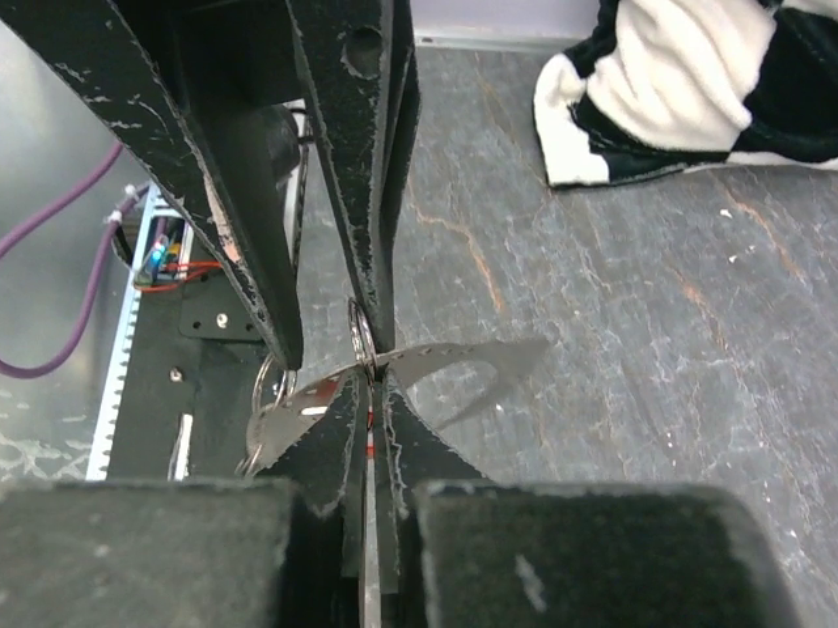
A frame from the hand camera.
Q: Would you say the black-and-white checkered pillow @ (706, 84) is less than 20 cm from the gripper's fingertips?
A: No
